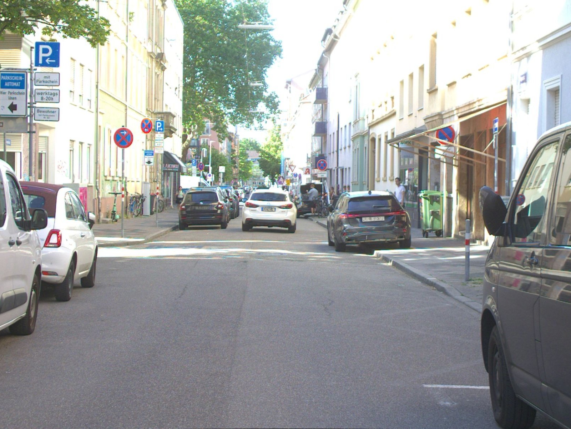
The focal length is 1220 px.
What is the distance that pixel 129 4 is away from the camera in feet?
169

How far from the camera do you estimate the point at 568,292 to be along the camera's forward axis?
20.2ft

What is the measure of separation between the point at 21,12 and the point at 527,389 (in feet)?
80.8

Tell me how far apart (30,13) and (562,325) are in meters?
25.6

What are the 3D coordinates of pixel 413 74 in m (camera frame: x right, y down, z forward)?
(4.95, -5.36, 47.29)

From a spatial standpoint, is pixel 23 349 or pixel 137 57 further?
pixel 137 57

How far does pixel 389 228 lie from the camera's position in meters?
29.1

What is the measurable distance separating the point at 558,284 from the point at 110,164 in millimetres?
41337

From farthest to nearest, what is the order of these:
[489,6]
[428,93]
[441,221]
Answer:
[428,93] > [441,221] > [489,6]

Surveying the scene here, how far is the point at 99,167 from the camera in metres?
44.5

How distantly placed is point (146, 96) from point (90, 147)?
1703 cm

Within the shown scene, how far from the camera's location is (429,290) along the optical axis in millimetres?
18839

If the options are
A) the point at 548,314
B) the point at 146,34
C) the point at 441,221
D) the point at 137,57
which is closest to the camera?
the point at 548,314

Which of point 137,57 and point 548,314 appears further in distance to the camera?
point 137,57

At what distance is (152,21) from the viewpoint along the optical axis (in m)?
61.3

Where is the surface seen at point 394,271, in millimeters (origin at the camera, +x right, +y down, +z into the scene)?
(2088, 1072, 23352)

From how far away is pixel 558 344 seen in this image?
6306mm

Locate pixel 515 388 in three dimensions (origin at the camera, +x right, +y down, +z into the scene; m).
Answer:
(1.42, 1.06, 7.55)

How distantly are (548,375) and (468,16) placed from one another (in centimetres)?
2936

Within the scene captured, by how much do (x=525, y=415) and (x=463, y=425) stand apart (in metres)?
0.63

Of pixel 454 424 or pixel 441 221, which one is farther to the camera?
pixel 441 221

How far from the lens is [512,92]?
28.0 meters

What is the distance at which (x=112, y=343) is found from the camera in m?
11.8
